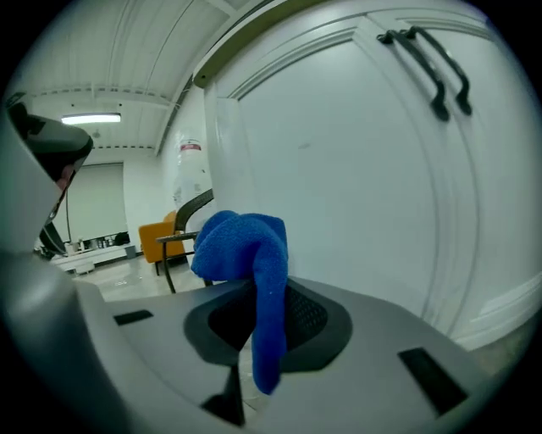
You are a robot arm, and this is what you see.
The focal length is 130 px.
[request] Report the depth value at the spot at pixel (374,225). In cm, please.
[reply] The spot at pixel (374,225) sits about 9.9cm away.
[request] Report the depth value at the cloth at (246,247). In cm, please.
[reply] The cloth at (246,247) sits about 8.5cm away.
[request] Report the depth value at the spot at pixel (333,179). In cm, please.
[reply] The spot at pixel (333,179) sits about 11.6cm away.
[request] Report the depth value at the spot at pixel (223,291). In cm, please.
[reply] The spot at pixel (223,291) sits about 7.2cm away.
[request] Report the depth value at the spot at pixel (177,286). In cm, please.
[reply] The spot at pixel (177,286) sits about 82.0cm away.
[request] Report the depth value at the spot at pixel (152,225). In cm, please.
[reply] The spot at pixel (152,225) sits about 107.2cm away.
